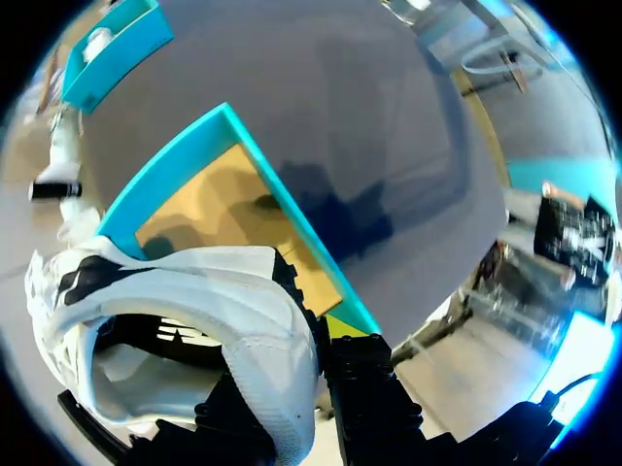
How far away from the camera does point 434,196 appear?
410 millimetres

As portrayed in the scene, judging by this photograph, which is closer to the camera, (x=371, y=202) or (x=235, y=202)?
(x=235, y=202)

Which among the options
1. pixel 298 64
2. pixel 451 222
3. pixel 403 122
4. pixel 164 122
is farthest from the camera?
pixel 451 222

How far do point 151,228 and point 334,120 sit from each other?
408 millimetres

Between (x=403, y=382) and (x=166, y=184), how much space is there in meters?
1.764

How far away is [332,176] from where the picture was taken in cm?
36.1

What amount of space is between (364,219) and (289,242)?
0.151 meters

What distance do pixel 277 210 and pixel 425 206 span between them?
0.322 meters

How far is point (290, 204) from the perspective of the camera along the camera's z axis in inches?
8.54

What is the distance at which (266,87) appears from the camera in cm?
31.2

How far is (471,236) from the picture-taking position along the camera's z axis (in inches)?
17.98

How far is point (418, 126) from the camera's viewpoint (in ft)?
1.237

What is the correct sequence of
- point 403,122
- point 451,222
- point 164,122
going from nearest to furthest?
point 164,122
point 403,122
point 451,222

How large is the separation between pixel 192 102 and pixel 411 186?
1.589 ft

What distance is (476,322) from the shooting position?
1339 millimetres

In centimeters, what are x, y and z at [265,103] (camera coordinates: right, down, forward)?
(-8.1, -25.0, 31.8)

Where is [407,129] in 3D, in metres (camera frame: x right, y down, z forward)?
(0.218, -0.240, 0.374)

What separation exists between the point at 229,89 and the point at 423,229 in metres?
0.504

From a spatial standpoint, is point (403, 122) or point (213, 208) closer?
point (213, 208)

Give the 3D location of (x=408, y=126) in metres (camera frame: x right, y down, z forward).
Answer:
(0.222, -0.248, 0.373)

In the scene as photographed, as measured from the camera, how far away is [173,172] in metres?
0.242

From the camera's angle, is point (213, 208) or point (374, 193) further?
point (374, 193)

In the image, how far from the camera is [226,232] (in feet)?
1.111
